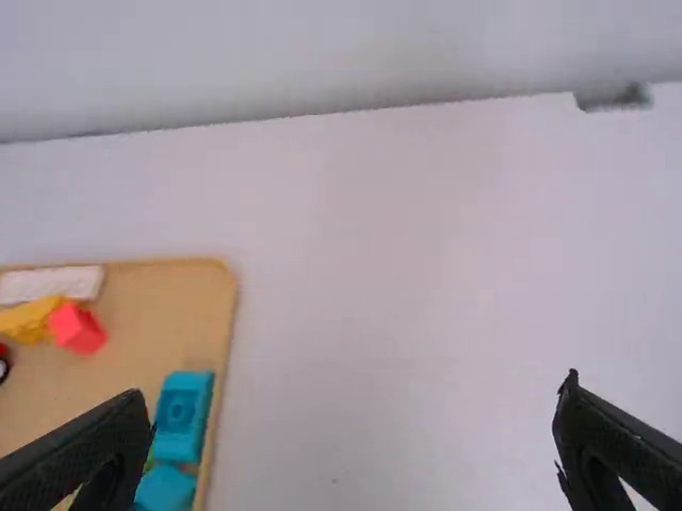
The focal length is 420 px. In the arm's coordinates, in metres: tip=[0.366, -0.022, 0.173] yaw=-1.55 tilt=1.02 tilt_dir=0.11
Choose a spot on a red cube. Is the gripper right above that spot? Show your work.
Red cube: pixel (77, 330)
Going straight down, the gripper lands at: (401, 479)
Error right in the image ≈ -0.243 m
Error up in the image ≈ 0.105 m
Image right, in the arm's axes = (cos(yaw), sin(yaw)) = (cos(-1.55), sin(-1.55)) = (0.021, -1.000)
Image up, in the arm's axes = (-sin(yaw), cos(yaw)) = (1.000, 0.021)
Move = error right * image right + error up * image up = -0.243 * (0.021, -1.000) + 0.105 * (1.000, 0.021) = (0.100, 0.245) m
Target = tip + move = (0.366, -0.022) + (0.100, 0.245) = (0.466, 0.223) m
Length of the move = sqrt(0.100^2 + 0.245^2) = 0.265 m
Lined up (within 0.02 m)? 0.265 >= 0.02, so no
